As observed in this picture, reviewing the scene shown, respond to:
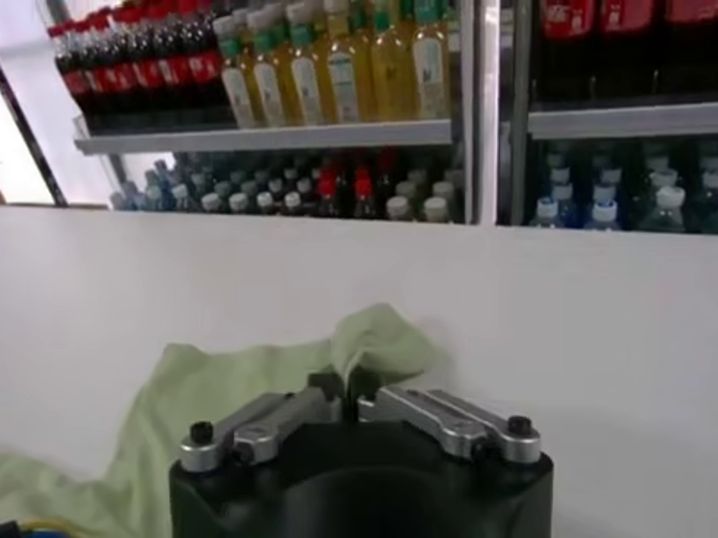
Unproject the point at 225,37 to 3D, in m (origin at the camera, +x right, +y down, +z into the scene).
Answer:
(-0.236, -0.409, 0.847)

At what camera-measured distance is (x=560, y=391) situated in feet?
0.70

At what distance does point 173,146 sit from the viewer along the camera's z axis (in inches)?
39.21

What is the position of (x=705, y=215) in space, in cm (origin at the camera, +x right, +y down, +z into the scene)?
(51.6, -7.9, 74.8)

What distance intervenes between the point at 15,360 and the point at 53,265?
12.6 centimetres

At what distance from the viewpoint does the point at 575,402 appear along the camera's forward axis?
0.681 feet

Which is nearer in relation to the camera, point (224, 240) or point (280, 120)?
point (224, 240)

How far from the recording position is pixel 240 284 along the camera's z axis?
0.32 m

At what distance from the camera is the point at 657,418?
196 millimetres

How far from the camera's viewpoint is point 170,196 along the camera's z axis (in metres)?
1.21

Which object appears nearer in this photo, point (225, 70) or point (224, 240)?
point (224, 240)

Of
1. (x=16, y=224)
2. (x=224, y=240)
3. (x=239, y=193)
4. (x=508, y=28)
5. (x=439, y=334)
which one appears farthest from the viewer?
(x=239, y=193)

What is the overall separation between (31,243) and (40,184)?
91.01 inches

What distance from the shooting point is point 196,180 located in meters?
1.14

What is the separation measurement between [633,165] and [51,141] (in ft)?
7.56

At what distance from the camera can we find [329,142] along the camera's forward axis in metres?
0.86

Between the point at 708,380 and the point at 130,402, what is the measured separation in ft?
0.88

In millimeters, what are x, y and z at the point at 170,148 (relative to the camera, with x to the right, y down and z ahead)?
(-399, -254, 1003)

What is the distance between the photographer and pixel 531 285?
0.906ft

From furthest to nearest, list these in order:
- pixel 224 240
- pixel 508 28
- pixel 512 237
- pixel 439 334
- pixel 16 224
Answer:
pixel 508 28, pixel 16 224, pixel 224 240, pixel 512 237, pixel 439 334

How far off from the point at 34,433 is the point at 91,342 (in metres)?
0.07

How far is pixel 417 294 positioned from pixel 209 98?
2.646 ft
